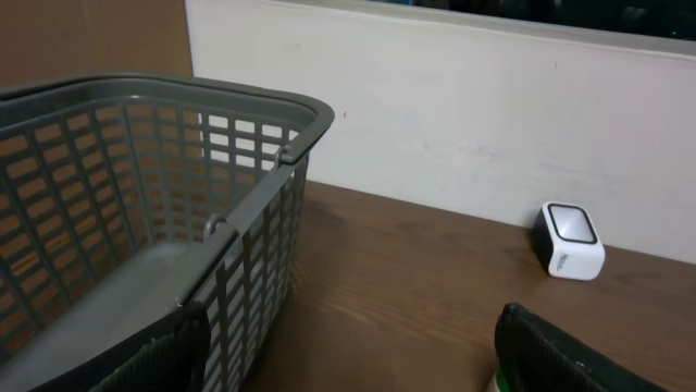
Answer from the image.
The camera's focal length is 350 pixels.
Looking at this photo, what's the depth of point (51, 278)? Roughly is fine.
about 38 cm

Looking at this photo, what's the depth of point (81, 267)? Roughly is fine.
about 42 cm

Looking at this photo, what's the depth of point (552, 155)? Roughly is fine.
about 66 cm

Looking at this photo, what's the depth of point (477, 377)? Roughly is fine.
about 43 cm

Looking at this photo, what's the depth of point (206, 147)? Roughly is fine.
about 46 cm

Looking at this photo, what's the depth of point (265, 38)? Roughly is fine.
about 71 cm

